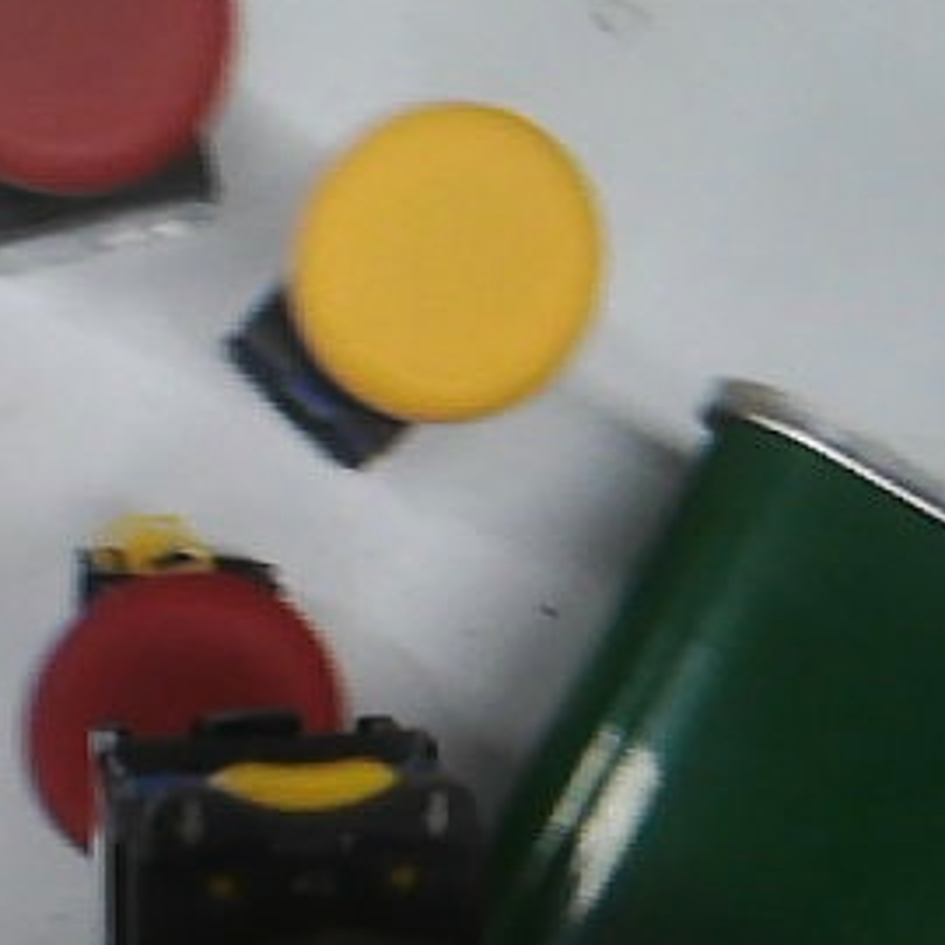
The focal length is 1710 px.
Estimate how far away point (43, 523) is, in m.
0.27
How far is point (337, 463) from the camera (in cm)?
27.4
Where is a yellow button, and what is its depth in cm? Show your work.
Location: (449, 236)
Endpoints: (444, 106), (444, 418)
Apparent size = 418 − 106 = 312 px
Physical size ≈ 3.6 cm
Depth = focal length × physical size ÷ apparent size = 1710 × 3.6 ÷ 312 = 19.7 cm
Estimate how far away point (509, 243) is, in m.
0.21
